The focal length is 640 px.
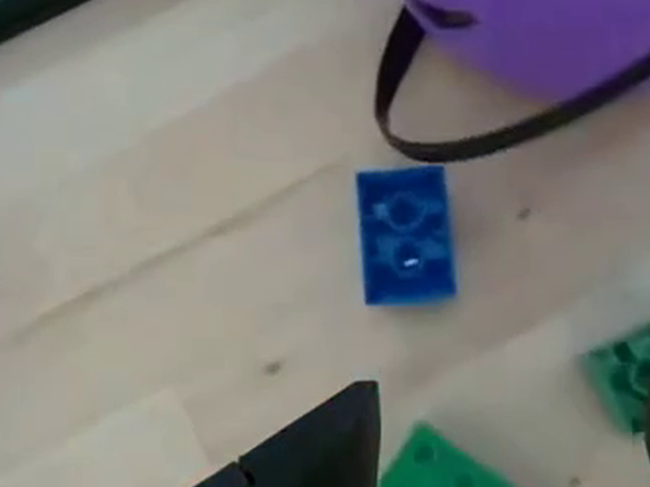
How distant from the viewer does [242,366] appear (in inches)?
9.50

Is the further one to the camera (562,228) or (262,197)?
(262,197)

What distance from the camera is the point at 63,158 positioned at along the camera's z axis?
275 mm

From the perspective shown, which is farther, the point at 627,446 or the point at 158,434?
the point at 158,434

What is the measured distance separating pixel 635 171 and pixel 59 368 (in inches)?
9.02

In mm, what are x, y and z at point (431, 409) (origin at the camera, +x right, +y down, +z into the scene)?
(38, 60, 224)

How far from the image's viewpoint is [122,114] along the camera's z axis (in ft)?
0.904

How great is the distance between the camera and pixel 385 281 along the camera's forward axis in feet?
0.709

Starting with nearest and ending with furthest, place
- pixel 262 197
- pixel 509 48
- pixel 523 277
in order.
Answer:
pixel 509 48
pixel 523 277
pixel 262 197

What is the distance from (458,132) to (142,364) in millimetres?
148

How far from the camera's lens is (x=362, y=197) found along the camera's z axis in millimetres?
224

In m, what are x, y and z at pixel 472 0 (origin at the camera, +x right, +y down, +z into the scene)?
(0.043, -0.071, 0.186)

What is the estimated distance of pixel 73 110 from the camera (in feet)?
0.919

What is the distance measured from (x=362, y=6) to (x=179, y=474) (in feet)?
0.639

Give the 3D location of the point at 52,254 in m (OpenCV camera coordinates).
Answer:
(-0.101, 0.005, 0.266)

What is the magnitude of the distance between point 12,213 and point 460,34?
18.4cm

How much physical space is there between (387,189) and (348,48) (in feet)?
0.244

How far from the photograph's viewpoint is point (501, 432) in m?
0.217

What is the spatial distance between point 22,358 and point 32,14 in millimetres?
139

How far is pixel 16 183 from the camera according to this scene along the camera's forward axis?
0.907 ft

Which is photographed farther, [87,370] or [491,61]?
[87,370]

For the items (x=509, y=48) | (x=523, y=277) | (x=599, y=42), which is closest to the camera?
(x=599, y=42)

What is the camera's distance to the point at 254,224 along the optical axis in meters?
0.254
